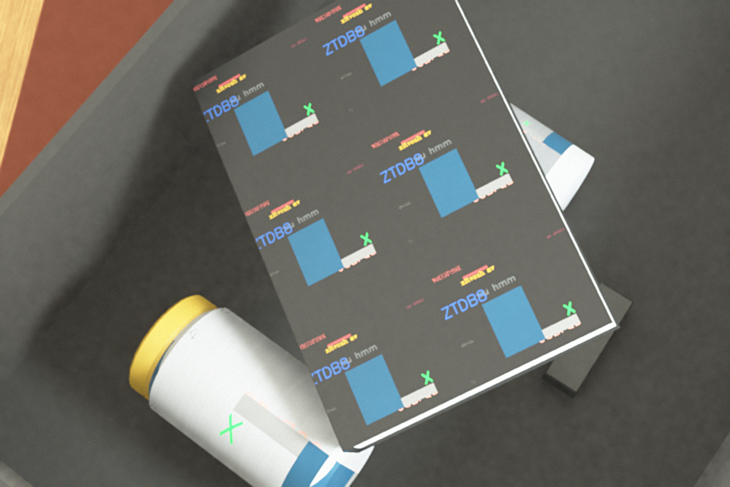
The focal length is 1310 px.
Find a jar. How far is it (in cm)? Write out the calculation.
Pixel: (240, 398)
Edges: (151, 328), (352, 481)
Span in pixels = sqrt((352 - 151)^2 + (481 - 328)^2) = 253 px
Real span: about 14.6 cm
Depth = focal length * real span / span in pixels = 1310 * 14.6 / 253 = 75.6 cm
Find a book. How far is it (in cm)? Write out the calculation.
Pixel: (399, 212)
Edges: (265, 266), (528, 140)
Span in pixels = sqrt((528 - 265)^2 + (266 - 140)^2) = 292 px
Real span: about 15.9 cm
Depth = focal length * real span / span in pixels = 1310 * 15.9 / 292 = 71.3 cm
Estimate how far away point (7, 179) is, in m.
0.879
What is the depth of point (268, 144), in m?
0.736
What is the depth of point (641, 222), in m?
0.863
